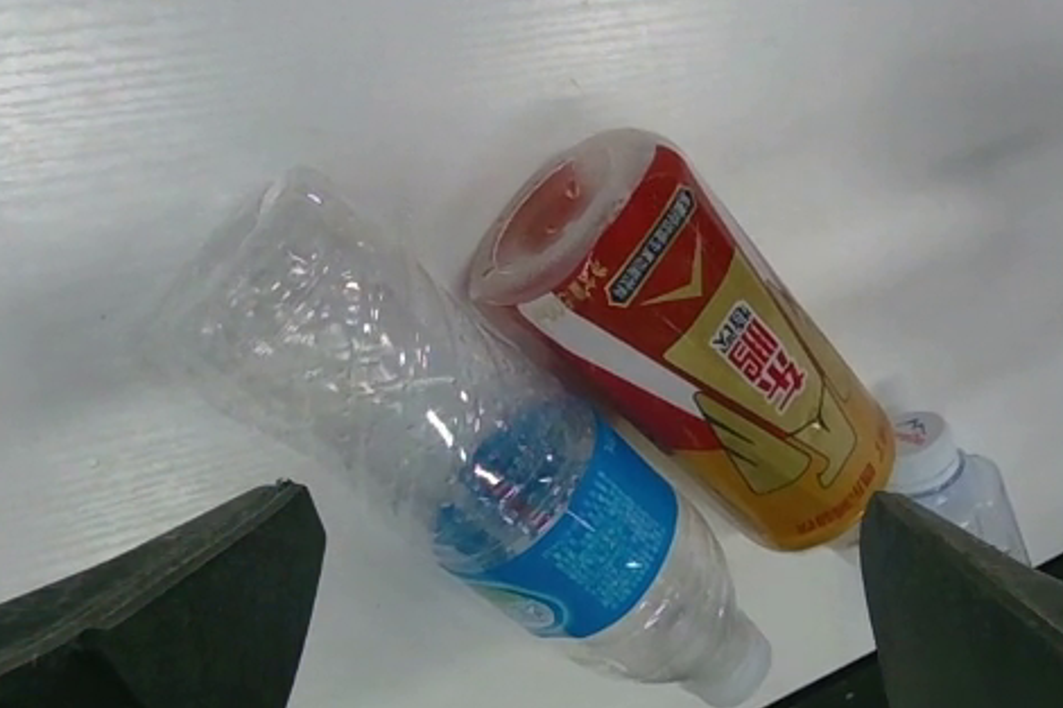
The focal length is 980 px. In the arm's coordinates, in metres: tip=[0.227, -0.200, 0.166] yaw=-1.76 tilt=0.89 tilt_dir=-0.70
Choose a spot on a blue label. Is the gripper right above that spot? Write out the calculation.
Blue label: pixel (573, 580)
Spot straight below the gripper: (354, 402)
Gap right in the image ≈ 0.053 m
Gap up in the image ≈ -0.051 m
Image right, in the arm's axes = (cos(yaw), sin(yaw)) = (cos(-1.76), sin(-1.76)) = (-0.188, -0.982)
Image up, in the arm's axes = (-sin(yaw), cos(yaw)) = (0.982, -0.188)
Move = gap right * image right + gap up * image up = 0.053 * (-0.188, -0.982) + (-0.051) * (0.982, -0.188) = (-0.060, -0.042) m
Goal = tip + move = (0.227, -0.200) + (-0.060, -0.042) = (0.167, -0.242) m
Length of the move = sqrt((-0.060)^2 + (-0.042)^2) = 0.073 m
Lined up (within 0.02 m)? 0.073 >= 0.02, so no
